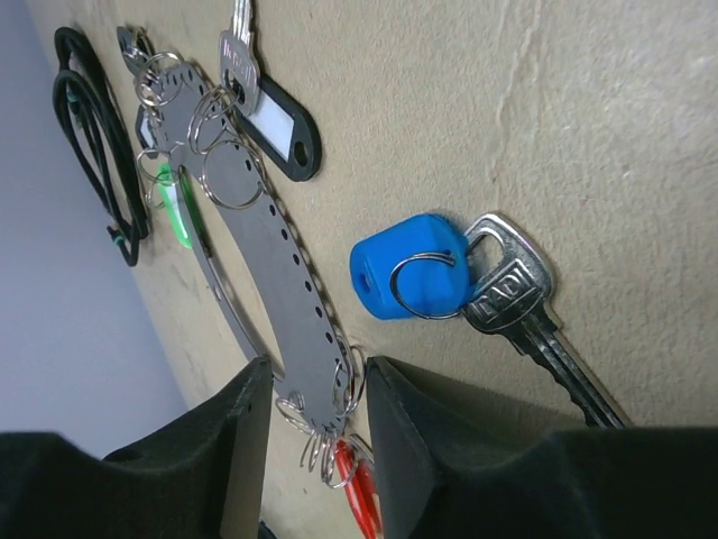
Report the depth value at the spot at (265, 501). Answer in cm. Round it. Depth: 41 cm.
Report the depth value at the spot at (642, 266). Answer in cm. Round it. Depth: 8 cm.
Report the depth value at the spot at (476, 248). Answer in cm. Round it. Depth: 10 cm.
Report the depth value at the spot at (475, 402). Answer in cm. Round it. Depth: 12 cm.
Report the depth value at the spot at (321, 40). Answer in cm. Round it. Depth: 12 cm.
